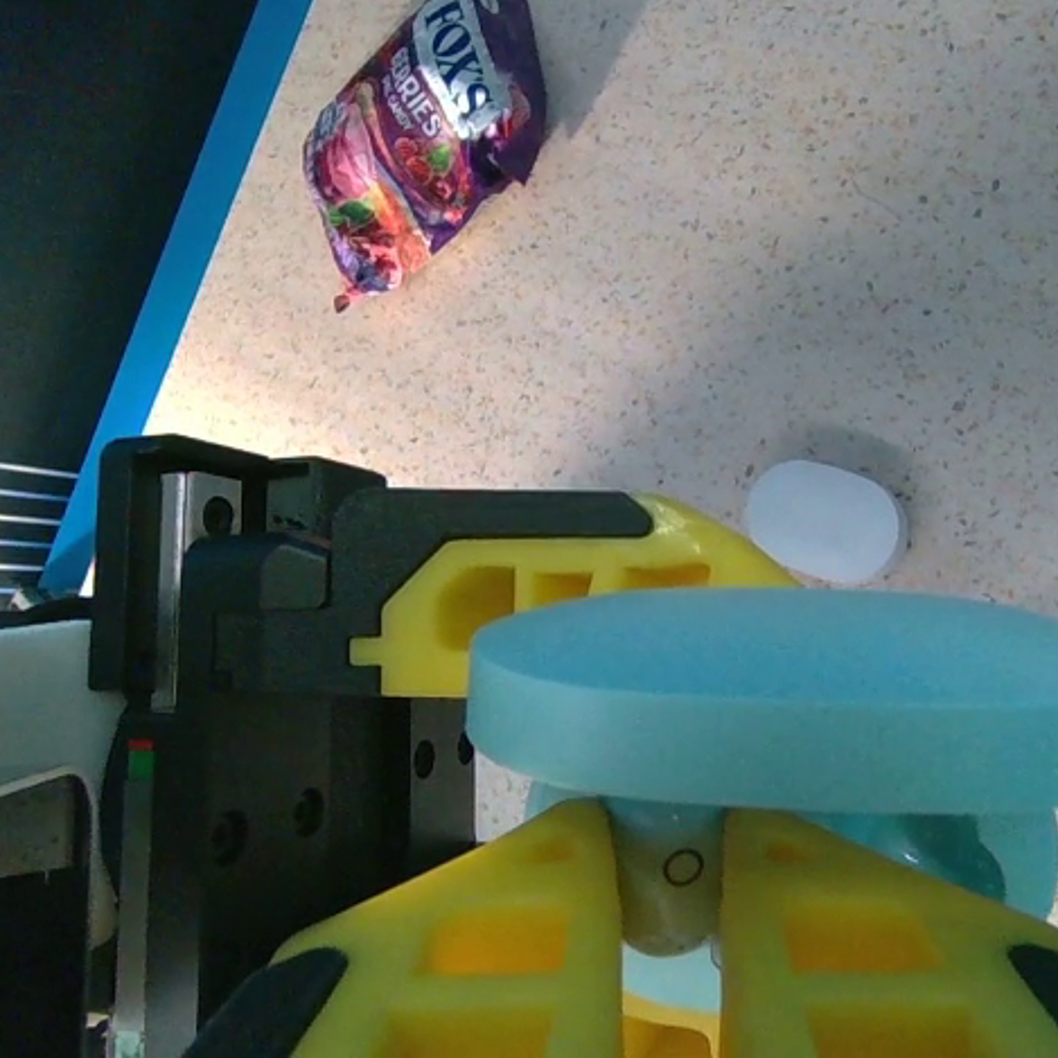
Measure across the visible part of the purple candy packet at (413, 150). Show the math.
Actual size ≈ 14.5 cm
Edge pixels: (327, 237), (533, 31)
Size in the image = √((533 − 327)² + (237 − 31)²) = 291 px
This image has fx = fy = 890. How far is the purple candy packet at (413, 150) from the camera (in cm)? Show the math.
Depth = focal length × actual size ÷ size in the image = 890 × 14.5 ÷ 291 = 44.3 cm
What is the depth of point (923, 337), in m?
0.336
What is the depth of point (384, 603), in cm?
10.8
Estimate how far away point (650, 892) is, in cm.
8.8
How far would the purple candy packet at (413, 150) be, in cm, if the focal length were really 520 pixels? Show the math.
Depth = focal length × actual size ÷ size in the image = 520 × 14.5 ÷ 291 = 25.9 cm
